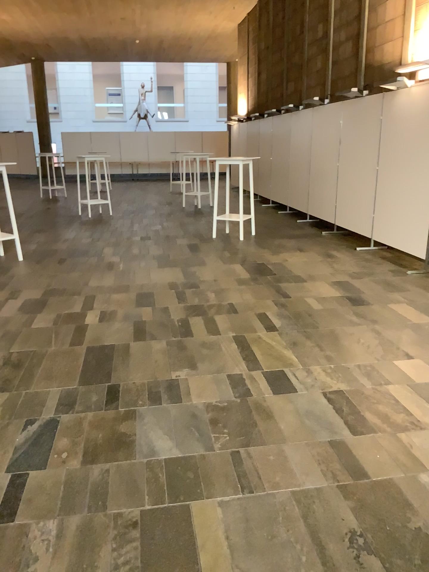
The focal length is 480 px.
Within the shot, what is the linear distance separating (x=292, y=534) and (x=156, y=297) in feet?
9.51

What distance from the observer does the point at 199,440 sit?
2316 mm

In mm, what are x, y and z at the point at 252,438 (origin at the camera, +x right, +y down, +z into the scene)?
(190, 772, 2320)

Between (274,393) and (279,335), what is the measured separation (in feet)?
2.84

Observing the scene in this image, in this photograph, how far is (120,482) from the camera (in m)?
2.02

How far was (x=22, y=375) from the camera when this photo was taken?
2.99 meters

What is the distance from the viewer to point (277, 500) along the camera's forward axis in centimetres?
190

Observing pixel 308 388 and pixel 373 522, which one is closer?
pixel 373 522

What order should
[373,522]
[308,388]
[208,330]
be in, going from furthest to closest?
[208,330], [308,388], [373,522]

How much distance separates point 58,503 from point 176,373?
1193mm

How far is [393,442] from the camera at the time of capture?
7.38ft

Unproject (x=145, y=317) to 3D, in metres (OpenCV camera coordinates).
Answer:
(-0.56, 0.31, 3.92)

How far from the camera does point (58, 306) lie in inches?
167

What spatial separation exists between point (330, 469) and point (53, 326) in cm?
250

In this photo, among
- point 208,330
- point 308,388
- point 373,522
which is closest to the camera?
point 373,522

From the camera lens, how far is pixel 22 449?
88.4 inches

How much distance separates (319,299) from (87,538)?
3.04 meters

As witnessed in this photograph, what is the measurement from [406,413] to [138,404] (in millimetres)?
1433

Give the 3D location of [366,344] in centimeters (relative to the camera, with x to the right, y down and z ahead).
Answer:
(109, 46, 338)

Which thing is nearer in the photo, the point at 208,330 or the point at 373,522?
the point at 373,522

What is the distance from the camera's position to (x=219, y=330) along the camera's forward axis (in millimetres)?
3635

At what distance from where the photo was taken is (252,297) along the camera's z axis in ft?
14.4
